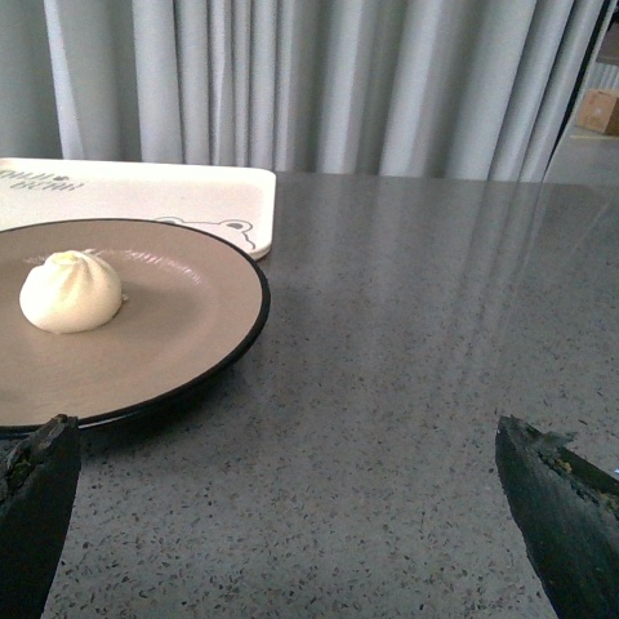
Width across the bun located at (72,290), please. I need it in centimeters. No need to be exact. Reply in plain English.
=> Measured across, the bun located at (72,290) comes to 6 cm.
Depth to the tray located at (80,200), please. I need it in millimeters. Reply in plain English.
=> Measured from the camera, the tray located at (80,200) is 581 mm away.
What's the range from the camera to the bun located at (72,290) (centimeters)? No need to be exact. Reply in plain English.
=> Measured from the camera, the bun located at (72,290) is 29 cm away.
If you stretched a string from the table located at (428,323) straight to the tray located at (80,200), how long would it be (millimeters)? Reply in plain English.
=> The 3D distance between the table located at (428,323) and the tray located at (80,200) comes to 404 mm.
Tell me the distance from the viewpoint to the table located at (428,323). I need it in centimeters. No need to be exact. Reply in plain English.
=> In camera coordinates, the table located at (428,323) has a depth of 37 cm.
